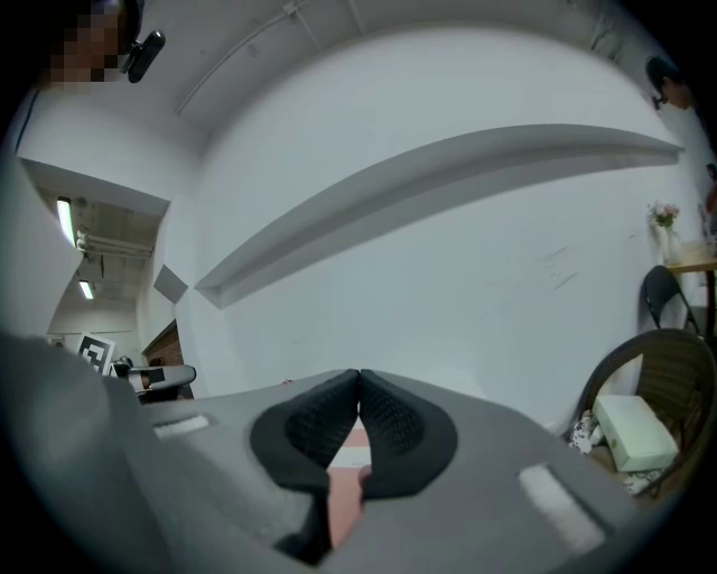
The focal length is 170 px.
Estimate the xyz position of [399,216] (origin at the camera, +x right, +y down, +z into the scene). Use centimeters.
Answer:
(14.8, -25.7, 60.5)

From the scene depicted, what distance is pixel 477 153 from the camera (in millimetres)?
464

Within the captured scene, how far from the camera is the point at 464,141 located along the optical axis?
410mm

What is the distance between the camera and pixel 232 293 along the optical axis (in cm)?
89.4

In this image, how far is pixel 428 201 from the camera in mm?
572

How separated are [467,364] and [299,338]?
66.8 cm

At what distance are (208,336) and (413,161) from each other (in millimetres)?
1367

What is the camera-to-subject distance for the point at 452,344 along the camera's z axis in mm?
511

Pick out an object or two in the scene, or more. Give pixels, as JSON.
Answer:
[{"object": "folder", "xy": [343, 489]}]

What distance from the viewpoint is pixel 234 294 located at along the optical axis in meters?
0.886

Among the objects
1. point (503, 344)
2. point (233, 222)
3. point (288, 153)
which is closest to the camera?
point (503, 344)

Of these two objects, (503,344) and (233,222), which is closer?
(503,344)

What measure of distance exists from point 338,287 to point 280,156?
0.651 metres

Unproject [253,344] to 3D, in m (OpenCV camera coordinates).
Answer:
(-0.577, 0.325, 0.802)

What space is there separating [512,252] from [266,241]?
98.2cm

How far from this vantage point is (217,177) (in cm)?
82.7

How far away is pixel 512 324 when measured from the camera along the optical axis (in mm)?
448

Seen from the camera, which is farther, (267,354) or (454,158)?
(267,354)
